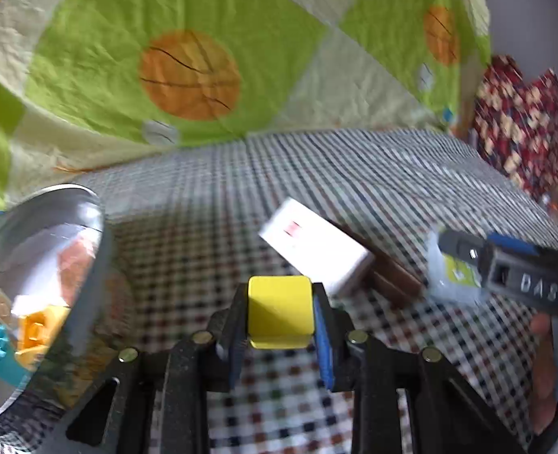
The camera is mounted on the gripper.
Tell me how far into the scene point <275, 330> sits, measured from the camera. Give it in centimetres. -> ~9.9 cm
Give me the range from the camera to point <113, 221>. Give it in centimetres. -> ~24.7 cm
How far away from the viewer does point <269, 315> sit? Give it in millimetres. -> ~102 mm
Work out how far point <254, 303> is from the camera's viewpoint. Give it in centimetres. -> ~10.5 cm
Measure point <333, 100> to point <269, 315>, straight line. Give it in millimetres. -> ~422 mm
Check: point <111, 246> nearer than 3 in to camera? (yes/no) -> No
